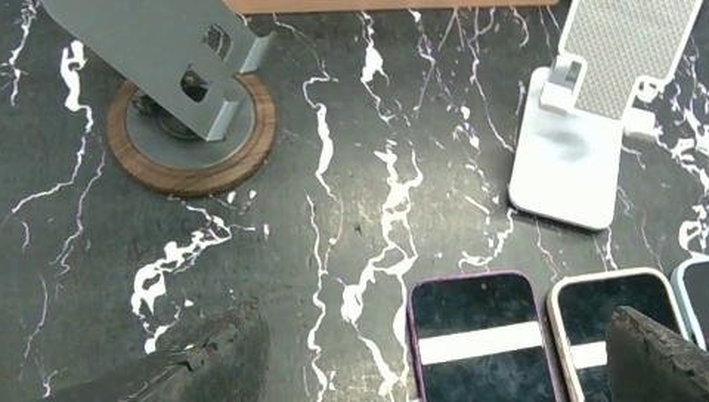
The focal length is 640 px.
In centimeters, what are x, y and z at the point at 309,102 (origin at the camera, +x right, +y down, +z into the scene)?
(-2.6, -6.0, 40.8)

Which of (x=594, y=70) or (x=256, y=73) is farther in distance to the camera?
(x=256, y=73)

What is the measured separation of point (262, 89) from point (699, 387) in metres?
0.344

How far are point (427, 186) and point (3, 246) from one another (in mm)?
229

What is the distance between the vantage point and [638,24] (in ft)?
1.072

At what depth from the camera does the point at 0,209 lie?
36.6 cm

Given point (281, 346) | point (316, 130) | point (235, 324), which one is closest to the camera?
point (235, 324)

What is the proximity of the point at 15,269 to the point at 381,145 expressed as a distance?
0.207 meters

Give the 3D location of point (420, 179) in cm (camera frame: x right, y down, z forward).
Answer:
(4.1, -1.3, 38.7)

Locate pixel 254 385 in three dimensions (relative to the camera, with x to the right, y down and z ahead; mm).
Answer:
(-21, 40, 141)

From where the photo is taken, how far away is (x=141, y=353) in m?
0.334

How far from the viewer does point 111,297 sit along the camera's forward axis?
0.346 metres

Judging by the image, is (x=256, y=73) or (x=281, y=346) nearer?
(x=281, y=346)

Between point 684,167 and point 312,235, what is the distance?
0.812 ft

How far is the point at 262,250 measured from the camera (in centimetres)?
36.2

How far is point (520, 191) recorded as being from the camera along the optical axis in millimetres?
377

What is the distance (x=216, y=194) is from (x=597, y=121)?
24.1 cm

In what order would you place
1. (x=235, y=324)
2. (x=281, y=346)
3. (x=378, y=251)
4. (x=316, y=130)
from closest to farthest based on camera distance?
(x=235, y=324)
(x=281, y=346)
(x=378, y=251)
(x=316, y=130)

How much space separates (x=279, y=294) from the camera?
0.350 metres

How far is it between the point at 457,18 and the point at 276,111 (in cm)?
14.5

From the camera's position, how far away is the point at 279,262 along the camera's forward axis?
35.9 centimetres

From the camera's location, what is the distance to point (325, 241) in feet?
1.200

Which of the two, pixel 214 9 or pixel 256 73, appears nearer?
pixel 214 9
